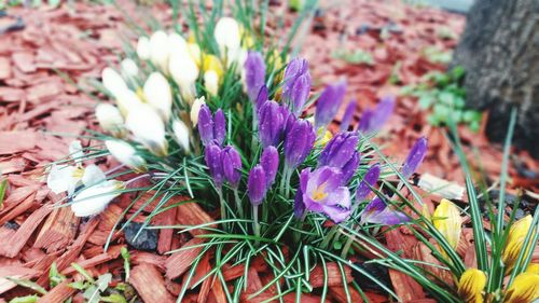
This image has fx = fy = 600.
Q1. how wide the purple crocus flower at [326, 193] is?
A1. 4.7 centimetres

Q2. To grasp the purple flower bud at [299, 142], what opening width is needed?
A2. 2.1 centimetres

Q3. Which object, the cluster of purple flowers at [300, 147] or the white crocus flower at [72, 178], has more distance to the camera?
A3. The white crocus flower

Q4. real length of the purple flower bud at [299, 142]?
A4. 3.8 centimetres

